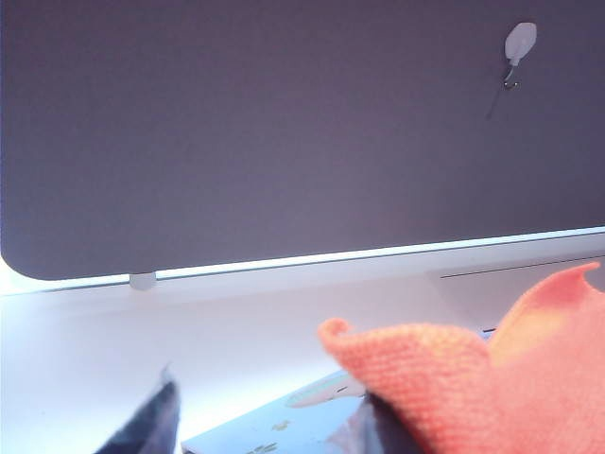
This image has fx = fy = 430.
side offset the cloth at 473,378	right: 3.8 cm
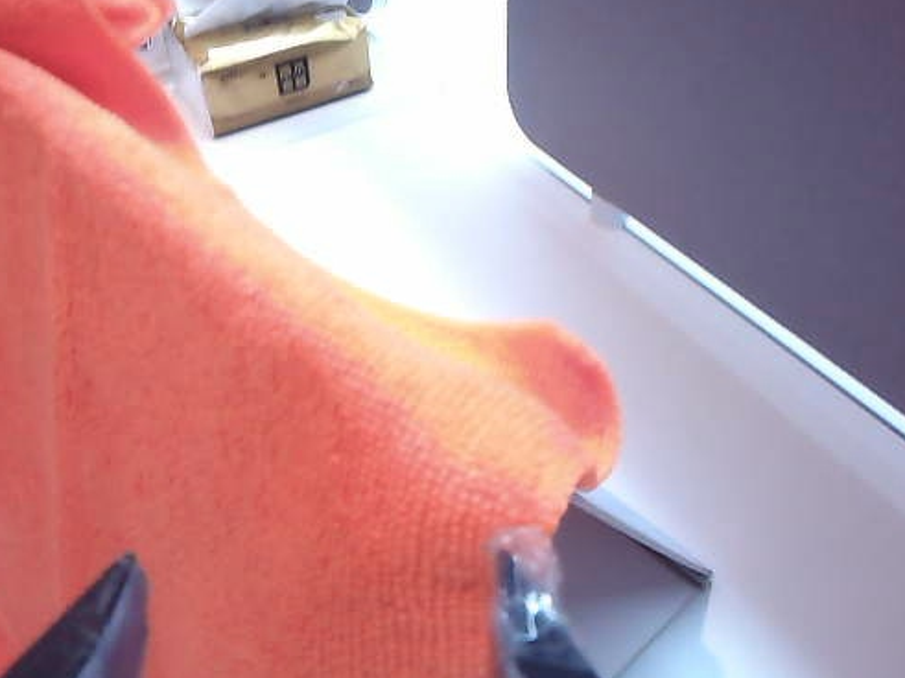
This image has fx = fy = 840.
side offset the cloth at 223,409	left: 2.8 cm
